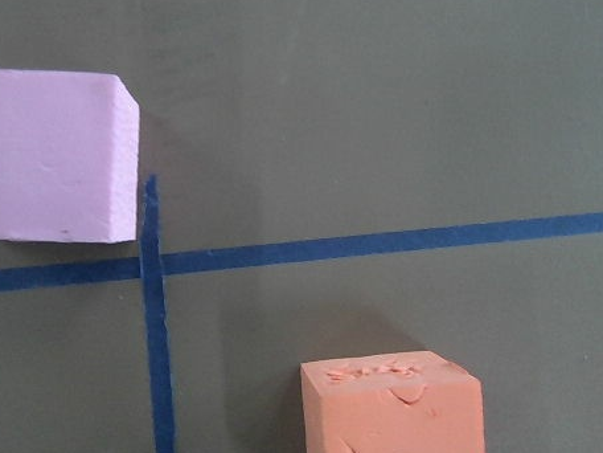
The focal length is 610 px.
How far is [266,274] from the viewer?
280mm

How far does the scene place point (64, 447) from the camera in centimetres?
26.9

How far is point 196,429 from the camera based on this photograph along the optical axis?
0.276 meters

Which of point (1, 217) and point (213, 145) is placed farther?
point (213, 145)

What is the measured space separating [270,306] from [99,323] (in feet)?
0.248

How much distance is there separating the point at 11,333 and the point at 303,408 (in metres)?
0.133

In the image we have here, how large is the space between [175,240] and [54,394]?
3.32 inches

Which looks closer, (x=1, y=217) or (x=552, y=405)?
(x=1, y=217)

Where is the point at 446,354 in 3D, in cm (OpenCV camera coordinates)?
(6.8, 6.0, 29.1)

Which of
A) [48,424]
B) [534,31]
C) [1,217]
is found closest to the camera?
[1,217]

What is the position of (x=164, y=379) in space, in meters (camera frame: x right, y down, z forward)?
(-0.061, 0.068, 0.274)

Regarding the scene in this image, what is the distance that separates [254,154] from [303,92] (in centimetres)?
3.7

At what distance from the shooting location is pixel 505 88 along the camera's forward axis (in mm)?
295

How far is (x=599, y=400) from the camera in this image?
301 millimetres

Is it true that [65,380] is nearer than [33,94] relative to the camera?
No

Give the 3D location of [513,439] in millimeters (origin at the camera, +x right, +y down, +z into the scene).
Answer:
(101, 101, 295)

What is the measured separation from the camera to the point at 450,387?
9.02 inches

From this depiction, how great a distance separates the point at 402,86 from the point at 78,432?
0.214 meters

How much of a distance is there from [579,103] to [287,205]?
15.2cm

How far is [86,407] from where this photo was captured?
27.0 cm

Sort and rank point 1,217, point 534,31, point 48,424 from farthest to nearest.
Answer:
point 534,31, point 48,424, point 1,217

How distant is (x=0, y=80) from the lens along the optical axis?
0.210m

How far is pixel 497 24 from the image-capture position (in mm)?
294
